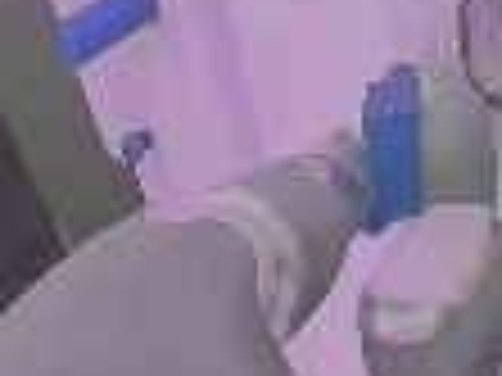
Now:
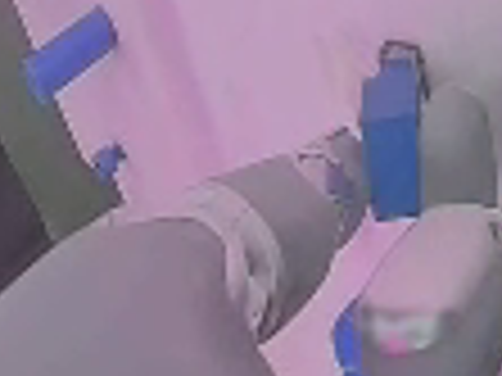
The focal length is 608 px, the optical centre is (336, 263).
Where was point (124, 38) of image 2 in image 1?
[165, 7]
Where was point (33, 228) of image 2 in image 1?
[43, 239]
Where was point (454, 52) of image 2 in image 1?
out of view
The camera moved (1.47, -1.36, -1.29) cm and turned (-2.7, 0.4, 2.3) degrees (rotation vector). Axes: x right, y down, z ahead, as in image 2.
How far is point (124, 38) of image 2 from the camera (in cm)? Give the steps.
Same point in image 1: (165, 7)
Lens distortion: too large to triangulate
Estimated depth ≈ 22.9 cm
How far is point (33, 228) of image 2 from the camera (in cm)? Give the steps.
Same point in image 1: (43, 239)
Lens distortion: too large to triangulate
Estimated depth ≈ 124.5 cm
